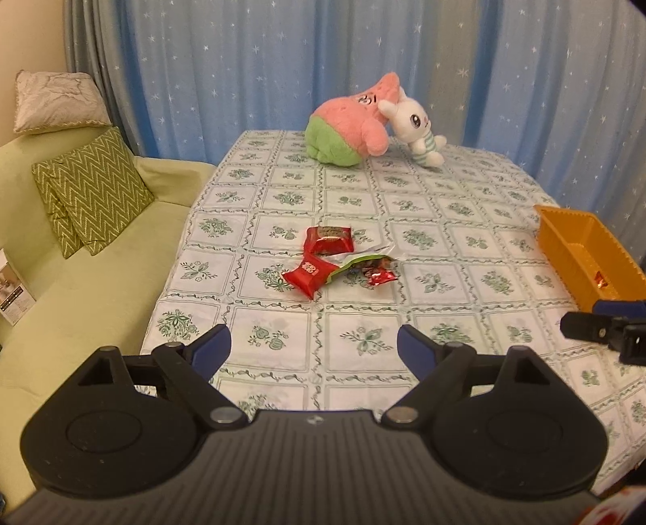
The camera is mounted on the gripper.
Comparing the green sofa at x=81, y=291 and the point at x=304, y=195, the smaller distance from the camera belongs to the point at x=304, y=195.
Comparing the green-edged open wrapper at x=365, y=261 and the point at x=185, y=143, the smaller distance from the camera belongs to the green-edged open wrapper at x=365, y=261.
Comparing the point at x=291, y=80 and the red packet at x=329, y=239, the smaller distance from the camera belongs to the red packet at x=329, y=239.
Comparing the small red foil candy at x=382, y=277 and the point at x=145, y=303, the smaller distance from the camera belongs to the small red foil candy at x=382, y=277.
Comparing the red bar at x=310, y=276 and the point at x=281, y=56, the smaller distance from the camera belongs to the red bar at x=310, y=276.
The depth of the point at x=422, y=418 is 2.3 in.
